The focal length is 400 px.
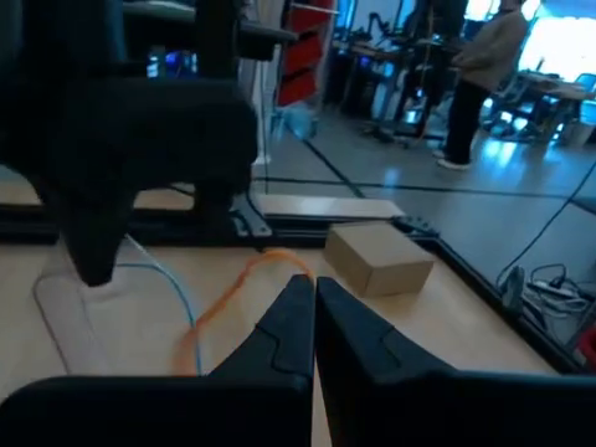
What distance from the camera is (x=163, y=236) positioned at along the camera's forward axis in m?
0.538

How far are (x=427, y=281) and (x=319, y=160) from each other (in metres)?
3.020

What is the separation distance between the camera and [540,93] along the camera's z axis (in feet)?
15.715

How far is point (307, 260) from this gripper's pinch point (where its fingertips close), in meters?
0.474

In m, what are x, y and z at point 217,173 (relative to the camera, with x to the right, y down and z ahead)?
(-0.026, -0.016, 0.129)

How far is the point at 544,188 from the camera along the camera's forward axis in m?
4.060

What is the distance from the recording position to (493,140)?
5.452m

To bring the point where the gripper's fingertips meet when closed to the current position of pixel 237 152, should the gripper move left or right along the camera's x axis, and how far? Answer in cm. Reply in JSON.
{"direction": "left", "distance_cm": 2.3}

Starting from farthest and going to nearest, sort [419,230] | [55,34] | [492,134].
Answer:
1. [492,134]
2. [419,230]
3. [55,34]

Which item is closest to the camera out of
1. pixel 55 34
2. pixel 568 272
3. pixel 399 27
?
pixel 55 34

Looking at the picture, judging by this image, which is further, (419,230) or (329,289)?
(419,230)

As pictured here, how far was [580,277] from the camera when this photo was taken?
248.2 centimetres

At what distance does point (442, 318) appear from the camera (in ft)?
1.722

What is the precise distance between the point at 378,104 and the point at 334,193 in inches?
85.23

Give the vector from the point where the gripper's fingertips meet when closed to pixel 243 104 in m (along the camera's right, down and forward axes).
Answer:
(-0.020, -0.057, 0.018)

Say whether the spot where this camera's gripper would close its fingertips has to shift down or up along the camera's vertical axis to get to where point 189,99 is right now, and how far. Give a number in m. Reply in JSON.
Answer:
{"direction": "up", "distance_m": 0.055}

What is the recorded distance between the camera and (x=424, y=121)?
14.989ft

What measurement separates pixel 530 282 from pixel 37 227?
7.949 feet

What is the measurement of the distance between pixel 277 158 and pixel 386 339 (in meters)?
3.400

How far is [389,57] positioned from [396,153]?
105.7 centimetres

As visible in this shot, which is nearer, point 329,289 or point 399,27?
point 329,289

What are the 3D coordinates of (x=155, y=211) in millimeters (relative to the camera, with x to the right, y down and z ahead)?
(-212, -18, 585)

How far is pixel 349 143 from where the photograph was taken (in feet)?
13.968

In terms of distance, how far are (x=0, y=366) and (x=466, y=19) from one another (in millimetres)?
4751

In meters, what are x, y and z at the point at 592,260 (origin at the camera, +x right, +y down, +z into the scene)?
(1.934, 0.242, 2.760)

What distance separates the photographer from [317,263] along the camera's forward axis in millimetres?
577

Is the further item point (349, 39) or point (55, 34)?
point (349, 39)
